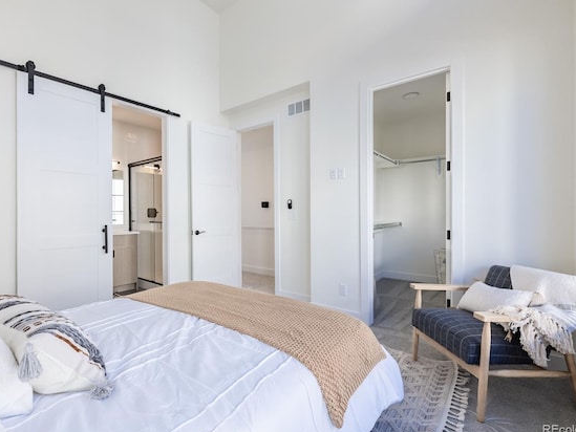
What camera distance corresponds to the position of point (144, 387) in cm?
94

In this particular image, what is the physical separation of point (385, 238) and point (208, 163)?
10.3 feet

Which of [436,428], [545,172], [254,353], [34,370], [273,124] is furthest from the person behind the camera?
[273,124]

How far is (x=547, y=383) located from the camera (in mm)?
2025

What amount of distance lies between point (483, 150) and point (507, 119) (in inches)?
10.4

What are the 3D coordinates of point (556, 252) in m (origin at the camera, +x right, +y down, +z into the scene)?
(1.87, 0.25, 2.19)

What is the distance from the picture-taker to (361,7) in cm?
300

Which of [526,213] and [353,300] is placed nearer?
[526,213]

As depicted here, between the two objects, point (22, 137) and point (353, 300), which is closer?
point (22, 137)

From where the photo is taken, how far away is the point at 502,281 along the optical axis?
2144 millimetres

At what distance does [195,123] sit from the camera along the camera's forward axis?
370cm

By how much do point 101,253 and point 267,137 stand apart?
11.3ft

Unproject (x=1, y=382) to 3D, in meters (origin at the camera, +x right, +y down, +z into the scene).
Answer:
(-0.77, 0.44, 0.77)

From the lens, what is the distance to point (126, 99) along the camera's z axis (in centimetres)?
309

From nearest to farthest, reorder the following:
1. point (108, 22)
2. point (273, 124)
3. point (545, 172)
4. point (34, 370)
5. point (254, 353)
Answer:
point (34, 370), point (254, 353), point (545, 172), point (108, 22), point (273, 124)

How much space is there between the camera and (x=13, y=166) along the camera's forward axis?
7.64 ft

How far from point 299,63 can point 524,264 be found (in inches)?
113

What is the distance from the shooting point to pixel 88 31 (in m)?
2.81

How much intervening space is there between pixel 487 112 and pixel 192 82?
3259 millimetres

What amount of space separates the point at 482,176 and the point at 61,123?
3.58 metres

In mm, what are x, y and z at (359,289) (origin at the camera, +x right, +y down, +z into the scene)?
(708, 742, 3055)

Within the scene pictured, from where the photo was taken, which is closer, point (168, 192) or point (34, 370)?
point (34, 370)

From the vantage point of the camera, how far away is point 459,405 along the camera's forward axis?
5.85 ft
